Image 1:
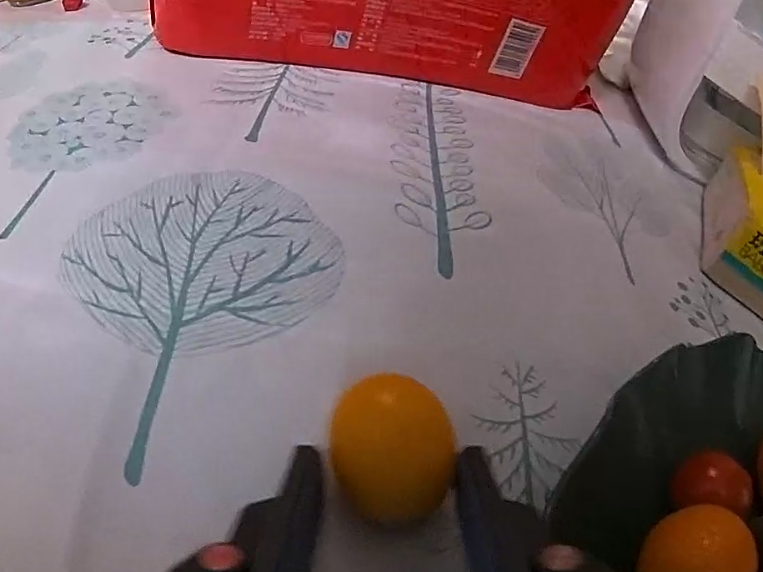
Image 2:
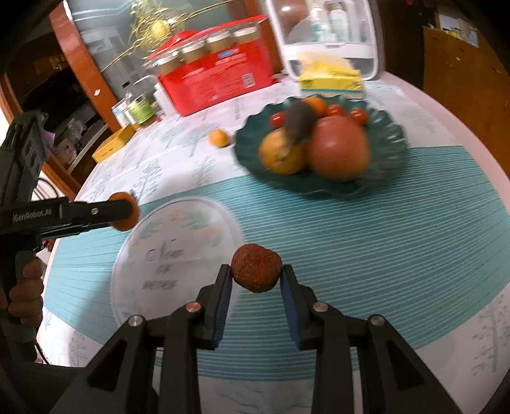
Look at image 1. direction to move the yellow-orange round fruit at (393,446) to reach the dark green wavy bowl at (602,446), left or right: right
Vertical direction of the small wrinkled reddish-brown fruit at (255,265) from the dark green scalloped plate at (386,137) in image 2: down
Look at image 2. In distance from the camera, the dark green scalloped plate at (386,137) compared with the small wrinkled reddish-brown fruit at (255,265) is farther.
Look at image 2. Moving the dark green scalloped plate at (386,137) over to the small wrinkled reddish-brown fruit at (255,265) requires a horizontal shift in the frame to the left.
